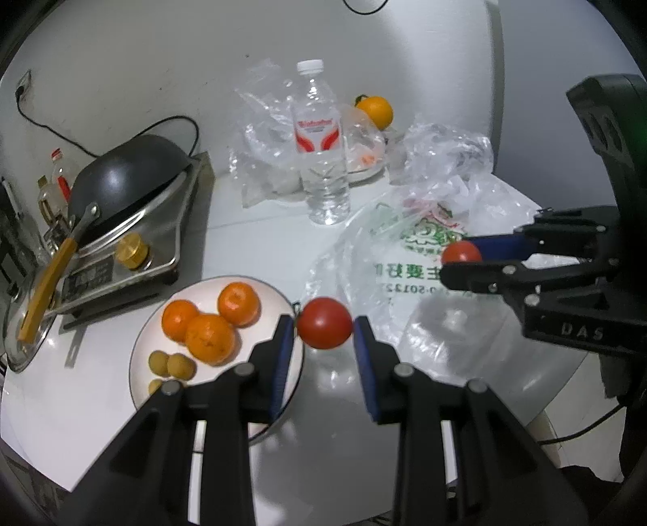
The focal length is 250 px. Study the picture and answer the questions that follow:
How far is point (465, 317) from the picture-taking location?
211 millimetres

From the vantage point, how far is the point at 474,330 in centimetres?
19.8

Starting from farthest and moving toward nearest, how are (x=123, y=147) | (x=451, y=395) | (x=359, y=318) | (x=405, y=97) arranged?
(x=405, y=97)
(x=123, y=147)
(x=359, y=318)
(x=451, y=395)

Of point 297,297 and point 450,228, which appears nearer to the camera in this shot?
point 297,297

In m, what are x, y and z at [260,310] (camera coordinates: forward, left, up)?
(0.235, 0.059, -0.048)

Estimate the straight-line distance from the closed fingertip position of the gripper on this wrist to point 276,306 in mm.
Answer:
101

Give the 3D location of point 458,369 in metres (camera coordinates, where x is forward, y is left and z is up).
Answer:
(0.173, -0.117, -0.092)

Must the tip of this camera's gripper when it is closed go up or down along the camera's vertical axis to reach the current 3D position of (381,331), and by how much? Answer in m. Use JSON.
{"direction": "down", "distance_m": 0.027}

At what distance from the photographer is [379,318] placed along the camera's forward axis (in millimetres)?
219

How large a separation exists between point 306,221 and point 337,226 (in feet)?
0.16

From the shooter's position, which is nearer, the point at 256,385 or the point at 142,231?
the point at 256,385

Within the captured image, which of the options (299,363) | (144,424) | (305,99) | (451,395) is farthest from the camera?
(305,99)

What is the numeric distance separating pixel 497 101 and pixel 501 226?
75.0 cm

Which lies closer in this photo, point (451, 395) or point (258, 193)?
point (451, 395)

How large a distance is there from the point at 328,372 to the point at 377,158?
0.37 m

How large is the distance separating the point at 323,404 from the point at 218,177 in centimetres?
59.2

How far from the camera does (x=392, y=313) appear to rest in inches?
9.03

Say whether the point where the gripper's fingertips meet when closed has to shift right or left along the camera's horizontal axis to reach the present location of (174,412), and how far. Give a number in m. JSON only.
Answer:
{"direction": "left", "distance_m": 0.042}

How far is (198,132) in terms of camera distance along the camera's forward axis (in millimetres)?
508

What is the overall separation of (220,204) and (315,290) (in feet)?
1.04

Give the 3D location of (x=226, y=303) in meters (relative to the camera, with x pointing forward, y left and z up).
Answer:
(0.210, 0.086, -0.038)

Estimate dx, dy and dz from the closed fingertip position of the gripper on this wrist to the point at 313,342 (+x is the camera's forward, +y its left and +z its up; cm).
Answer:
(-1.6, 0.3, -0.4)

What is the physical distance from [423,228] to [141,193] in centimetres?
43.1

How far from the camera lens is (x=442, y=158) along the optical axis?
288 millimetres

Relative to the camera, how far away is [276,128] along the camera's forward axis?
1.047 feet

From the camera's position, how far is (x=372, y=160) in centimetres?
40.8

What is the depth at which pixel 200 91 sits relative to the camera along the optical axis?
44.2 cm
